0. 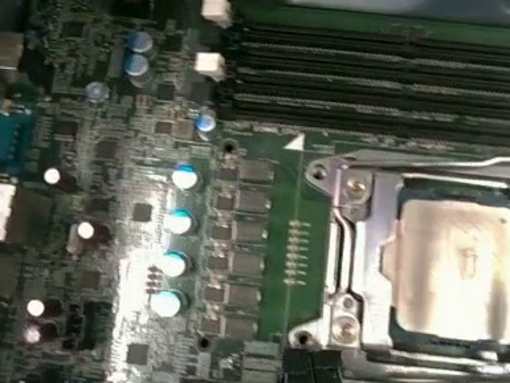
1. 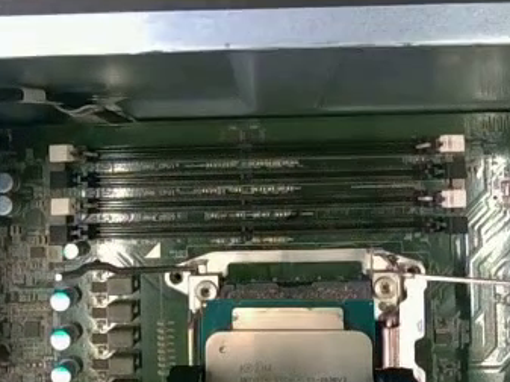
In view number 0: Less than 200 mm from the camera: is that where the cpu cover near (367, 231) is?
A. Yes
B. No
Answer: A. Yes
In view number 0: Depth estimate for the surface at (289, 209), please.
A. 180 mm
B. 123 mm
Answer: A. 180 mm
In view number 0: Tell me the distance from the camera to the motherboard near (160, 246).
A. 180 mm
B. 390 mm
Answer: A. 180 mm
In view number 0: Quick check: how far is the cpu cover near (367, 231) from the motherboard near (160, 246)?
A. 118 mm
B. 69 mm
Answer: B. 69 mm
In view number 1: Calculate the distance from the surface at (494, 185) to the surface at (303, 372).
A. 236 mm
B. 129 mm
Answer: B. 129 mm
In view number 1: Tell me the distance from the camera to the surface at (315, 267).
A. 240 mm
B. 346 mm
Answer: A. 240 mm
